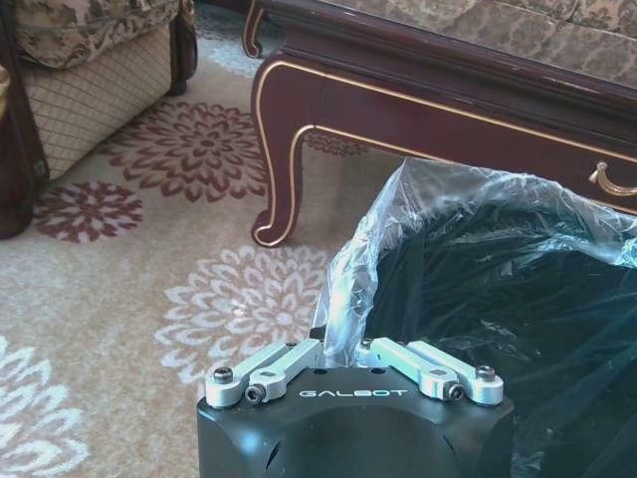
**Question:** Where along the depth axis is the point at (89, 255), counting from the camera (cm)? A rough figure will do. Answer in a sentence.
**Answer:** Seen from the camera, the point at (89, 255) lies at a depth of 77 cm.

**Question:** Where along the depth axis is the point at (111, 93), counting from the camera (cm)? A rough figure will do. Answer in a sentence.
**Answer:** Seen from the camera, the point at (111, 93) lies at a depth of 96 cm.

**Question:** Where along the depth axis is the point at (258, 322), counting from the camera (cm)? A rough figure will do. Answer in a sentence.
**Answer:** Seen from the camera, the point at (258, 322) lies at a depth of 74 cm.

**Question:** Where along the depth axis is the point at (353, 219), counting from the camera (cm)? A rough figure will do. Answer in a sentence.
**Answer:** Seen from the camera, the point at (353, 219) lies at a depth of 105 cm.

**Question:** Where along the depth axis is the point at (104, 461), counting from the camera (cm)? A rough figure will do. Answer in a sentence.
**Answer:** Seen from the camera, the point at (104, 461) lies at a depth of 52 cm.

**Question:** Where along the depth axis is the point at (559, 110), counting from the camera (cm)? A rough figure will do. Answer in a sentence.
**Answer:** Seen from the camera, the point at (559, 110) lies at a depth of 62 cm.

